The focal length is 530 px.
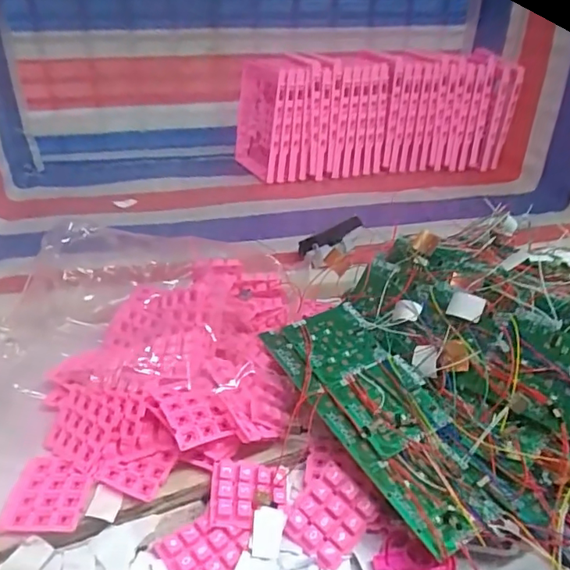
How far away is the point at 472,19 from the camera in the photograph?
0.909m

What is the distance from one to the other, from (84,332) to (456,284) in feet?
1.176

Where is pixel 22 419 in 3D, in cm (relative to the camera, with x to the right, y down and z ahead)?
(-21.6, 11.1, 43.5)

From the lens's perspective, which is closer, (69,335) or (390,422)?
(390,422)

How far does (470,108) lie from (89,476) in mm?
770

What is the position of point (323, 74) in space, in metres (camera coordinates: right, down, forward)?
(0.055, -0.301, 0.754)

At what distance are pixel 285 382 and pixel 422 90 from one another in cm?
58.9

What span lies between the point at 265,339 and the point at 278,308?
0.075 m

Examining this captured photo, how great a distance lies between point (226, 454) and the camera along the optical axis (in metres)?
0.401

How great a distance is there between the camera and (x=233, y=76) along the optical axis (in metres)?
0.826

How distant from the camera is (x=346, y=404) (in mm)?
411

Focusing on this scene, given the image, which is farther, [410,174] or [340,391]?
[410,174]

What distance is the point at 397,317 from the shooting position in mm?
467

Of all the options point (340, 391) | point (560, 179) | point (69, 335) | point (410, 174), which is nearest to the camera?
point (340, 391)

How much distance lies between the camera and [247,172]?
2.852 ft

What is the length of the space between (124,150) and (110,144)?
0.024 meters

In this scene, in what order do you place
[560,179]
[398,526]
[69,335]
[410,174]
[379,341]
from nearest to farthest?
[398,526] < [379,341] < [69,335] < [560,179] < [410,174]

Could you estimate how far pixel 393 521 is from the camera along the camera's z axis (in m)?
0.374

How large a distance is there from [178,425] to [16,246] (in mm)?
382

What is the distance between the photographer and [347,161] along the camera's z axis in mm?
843

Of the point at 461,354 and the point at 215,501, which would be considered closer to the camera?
the point at 215,501

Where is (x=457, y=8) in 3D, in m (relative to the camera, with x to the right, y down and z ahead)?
(0.293, -0.472, 0.898)

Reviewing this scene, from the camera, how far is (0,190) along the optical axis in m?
0.723
